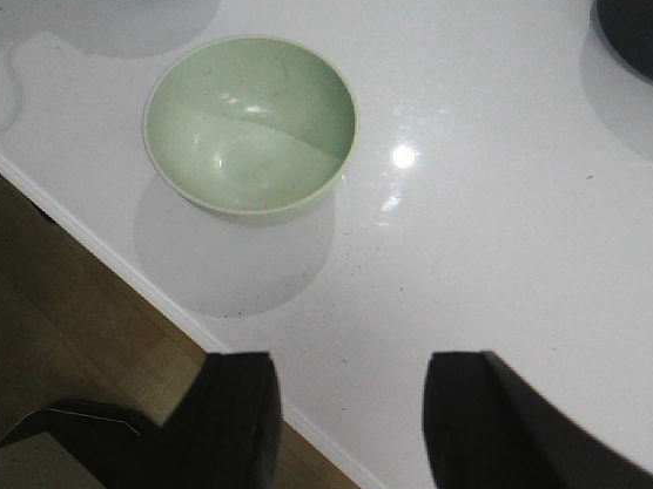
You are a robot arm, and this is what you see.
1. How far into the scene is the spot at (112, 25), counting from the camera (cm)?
45.8 centimetres
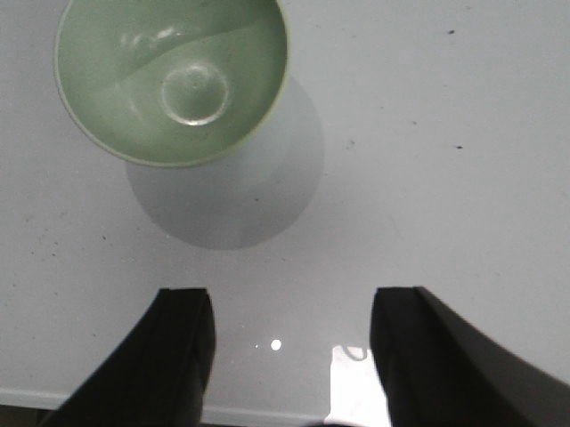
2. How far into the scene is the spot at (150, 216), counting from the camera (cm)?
29.4 centimetres
